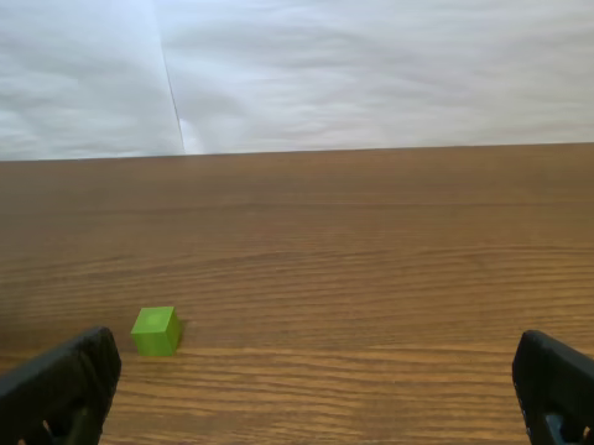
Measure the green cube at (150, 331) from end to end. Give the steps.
Real size ≈ 3.7 cm
Opposite edges: (131, 331), (181, 331)
Size in pixels = 181 - 131 = 50 px
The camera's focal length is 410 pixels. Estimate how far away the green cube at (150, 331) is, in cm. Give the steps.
Distance = focal length × real size / size in pixels = 410 × 3.7 / 50 = 30.3 cm
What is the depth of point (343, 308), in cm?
35.0
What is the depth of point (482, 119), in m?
0.605
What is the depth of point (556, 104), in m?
0.587
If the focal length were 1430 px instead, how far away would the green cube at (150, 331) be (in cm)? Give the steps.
Distance = focal length × real size / size in pixels = 1430 × 3.7 / 50 = 105.8 cm
